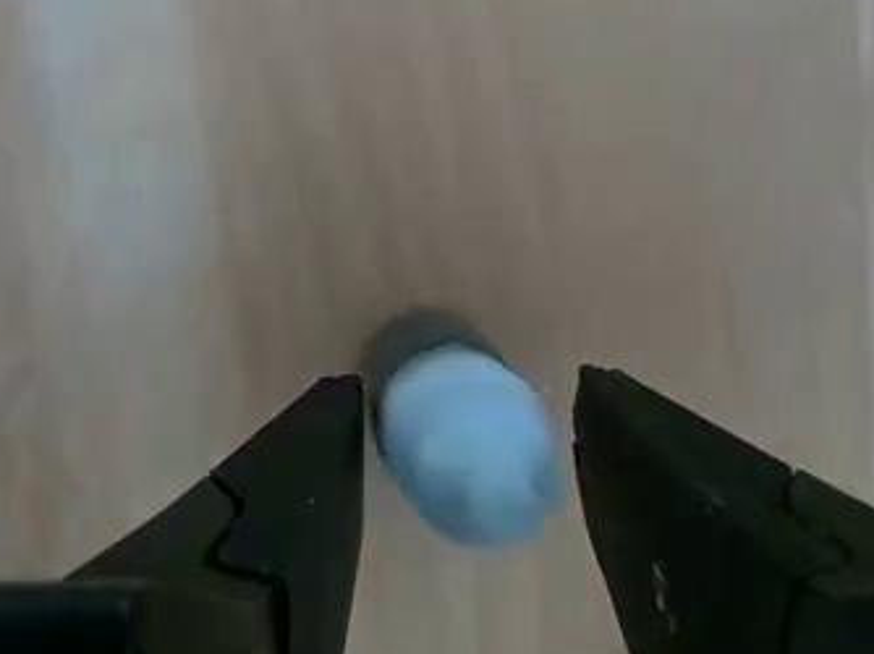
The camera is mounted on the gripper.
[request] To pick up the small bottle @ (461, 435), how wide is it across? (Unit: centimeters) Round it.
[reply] about 2 centimeters
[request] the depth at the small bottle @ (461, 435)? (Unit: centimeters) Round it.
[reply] about 10 centimeters
